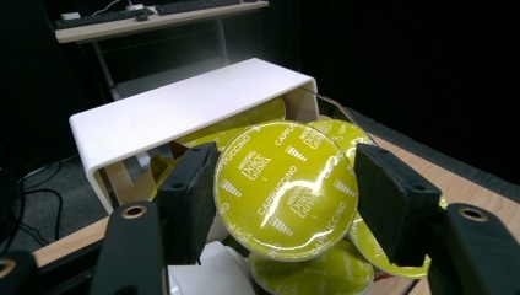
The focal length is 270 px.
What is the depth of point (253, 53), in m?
1.93
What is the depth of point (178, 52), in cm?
168.8
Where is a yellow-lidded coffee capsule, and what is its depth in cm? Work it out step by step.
Position in the image: (286, 184)
Opposite edges: (215, 191), (357, 191)
Apparent size = 357 - 215 = 142 px
Physical size ≈ 4.5 cm
Distance from the camera = focal length * physical size / apparent size = 270 * 4.5 / 142 = 8.6 cm
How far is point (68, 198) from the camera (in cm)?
133.8
